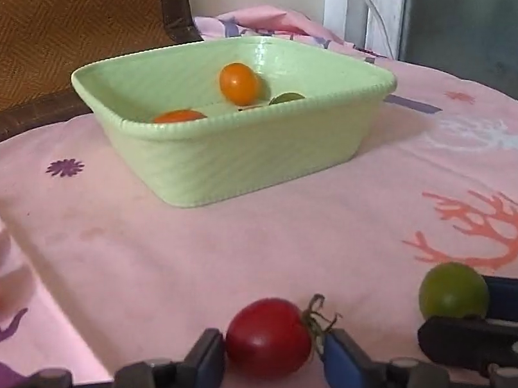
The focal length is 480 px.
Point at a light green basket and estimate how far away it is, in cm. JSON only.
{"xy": [234, 152], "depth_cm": 23.0}
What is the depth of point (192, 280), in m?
0.200
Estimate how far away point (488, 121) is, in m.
0.374
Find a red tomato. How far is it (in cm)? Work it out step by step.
Location: (266, 337)
Opposite edges: (228, 356), (304, 325)
Size in pixels = √((304 - 228)² + (356 - 325)²) = 82 px
Actual size ≈ 2.6 cm
Distance from the camera = focal length · actual size / size in pixels = 480 · 2.6 / 82 = 15.2 cm
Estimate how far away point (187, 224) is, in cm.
23.3
